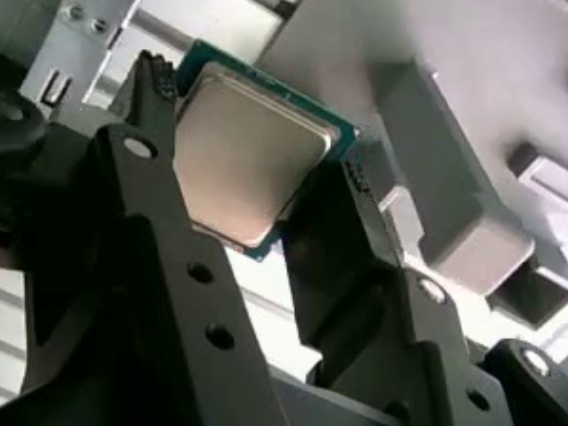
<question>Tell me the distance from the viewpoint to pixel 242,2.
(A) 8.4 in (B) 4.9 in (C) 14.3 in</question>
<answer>C</answer>
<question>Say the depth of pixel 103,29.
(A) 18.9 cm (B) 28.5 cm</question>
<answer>A</answer>
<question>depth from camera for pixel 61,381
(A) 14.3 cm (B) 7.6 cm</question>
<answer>B</answer>
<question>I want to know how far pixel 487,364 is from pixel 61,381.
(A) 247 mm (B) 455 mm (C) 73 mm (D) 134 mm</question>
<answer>C</answer>
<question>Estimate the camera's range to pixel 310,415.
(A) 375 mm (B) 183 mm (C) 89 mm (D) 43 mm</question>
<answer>C</answer>
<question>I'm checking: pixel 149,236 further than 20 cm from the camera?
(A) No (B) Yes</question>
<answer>A</answer>
